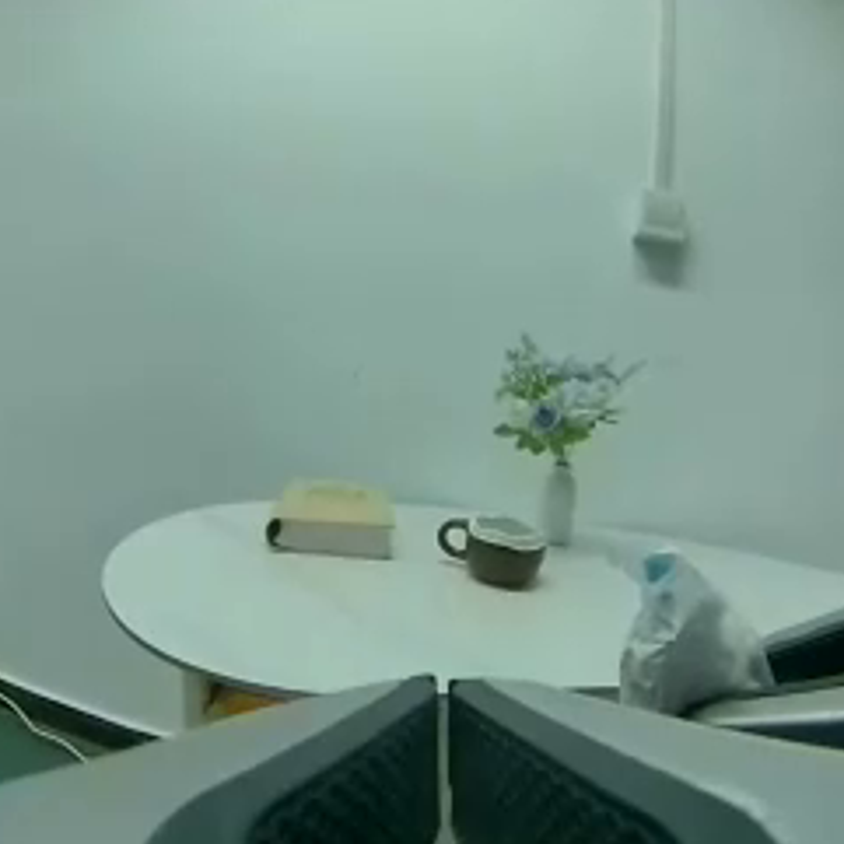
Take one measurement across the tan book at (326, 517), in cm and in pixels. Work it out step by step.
True size ~ 14.7 cm
Edge pixels: (275, 513), (390, 522)
Apparent size = sqrt((390 - 275)**2 + (522 - 513)**2) = 115 px
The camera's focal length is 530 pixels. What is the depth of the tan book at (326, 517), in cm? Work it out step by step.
Depth = focal length * true size / apparent size = 530 * 14.7 / 115 = 67.7 cm
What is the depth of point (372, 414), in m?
0.96
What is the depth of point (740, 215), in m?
0.90
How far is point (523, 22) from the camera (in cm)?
88.1
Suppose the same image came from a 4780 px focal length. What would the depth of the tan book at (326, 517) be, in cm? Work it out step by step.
Depth = focal length * true size / apparent size = 4780 * 14.7 / 115 = 611.0 cm
